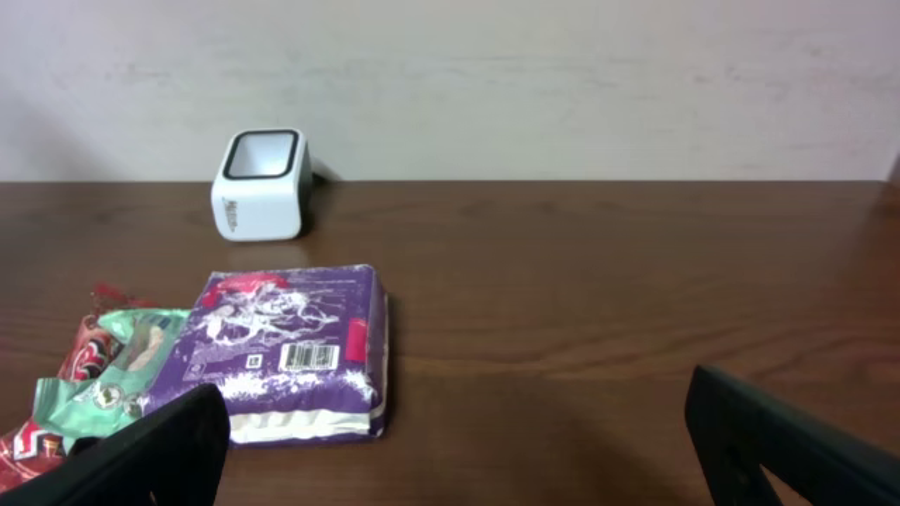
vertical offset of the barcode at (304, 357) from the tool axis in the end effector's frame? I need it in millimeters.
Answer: In the gripper's own frame, the vertical correction needed to align with the barcode at (304, 357) is 88 millimeters down.
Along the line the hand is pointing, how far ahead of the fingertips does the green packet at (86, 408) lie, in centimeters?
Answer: Approximately 11.6 centimeters.
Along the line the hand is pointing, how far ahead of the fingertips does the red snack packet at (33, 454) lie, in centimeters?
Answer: Approximately 9.8 centimeters.
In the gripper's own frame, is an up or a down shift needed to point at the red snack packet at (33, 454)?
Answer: It's down.
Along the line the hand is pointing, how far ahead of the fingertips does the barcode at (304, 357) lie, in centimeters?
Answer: Approximately 13.4 centimeters.
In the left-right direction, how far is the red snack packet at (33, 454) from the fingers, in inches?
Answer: 8.5 inches to the left, approximately.
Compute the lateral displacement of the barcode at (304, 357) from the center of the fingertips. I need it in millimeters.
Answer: About 80 millimeters to the left, I think.
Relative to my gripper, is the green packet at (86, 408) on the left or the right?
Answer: For the green packet at (86, 408), it's left.
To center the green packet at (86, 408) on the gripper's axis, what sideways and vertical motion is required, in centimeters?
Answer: Shift 19.8 centimeters to the left and 11.0 centimeters down.
